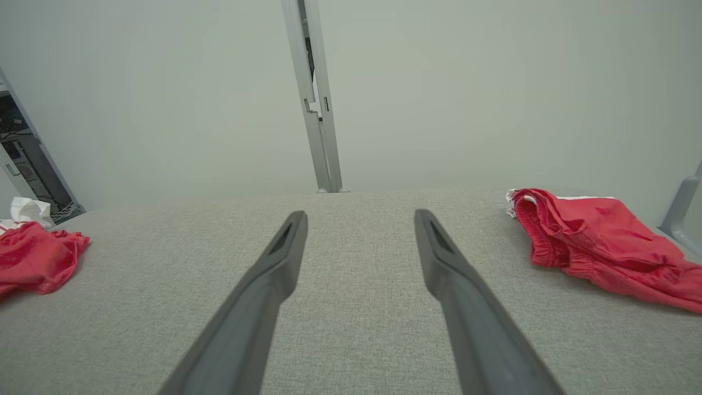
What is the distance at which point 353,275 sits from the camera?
291mm

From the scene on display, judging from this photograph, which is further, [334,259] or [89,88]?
[89,88]

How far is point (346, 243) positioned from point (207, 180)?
70.3 cm

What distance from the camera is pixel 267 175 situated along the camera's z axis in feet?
2.72

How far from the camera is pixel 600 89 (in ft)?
1.99

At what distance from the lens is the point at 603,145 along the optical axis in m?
0.66

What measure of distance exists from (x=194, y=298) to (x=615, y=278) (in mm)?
403

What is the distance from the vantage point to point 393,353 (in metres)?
0.21

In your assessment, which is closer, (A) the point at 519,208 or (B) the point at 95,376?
(B) the point at 95,376

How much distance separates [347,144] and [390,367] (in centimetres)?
61.0

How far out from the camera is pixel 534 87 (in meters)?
0.62

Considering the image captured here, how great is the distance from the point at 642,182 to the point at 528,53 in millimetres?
490

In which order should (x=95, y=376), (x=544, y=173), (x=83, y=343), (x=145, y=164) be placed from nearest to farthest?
(x=95, y=376) → (x=83, y=343) → (x=544, y=173) → (x=145, y=164)

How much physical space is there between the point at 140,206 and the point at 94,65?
0.53 meters

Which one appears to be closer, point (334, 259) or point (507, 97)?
point (334, 259)

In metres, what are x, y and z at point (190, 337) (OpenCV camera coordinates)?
(-0.147, 0.131, 0.246)

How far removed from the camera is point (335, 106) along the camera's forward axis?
705 mm

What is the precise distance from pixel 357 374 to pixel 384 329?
1.67 inches

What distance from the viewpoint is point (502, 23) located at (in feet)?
1.88

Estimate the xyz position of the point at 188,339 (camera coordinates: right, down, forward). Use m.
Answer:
(-0.148, 0.132, 0.244)

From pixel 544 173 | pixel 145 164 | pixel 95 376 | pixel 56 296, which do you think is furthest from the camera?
pixel 145 164

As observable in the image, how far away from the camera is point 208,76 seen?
711 millimetres

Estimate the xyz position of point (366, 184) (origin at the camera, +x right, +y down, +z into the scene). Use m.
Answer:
(0.050, -0.034, 0.795)
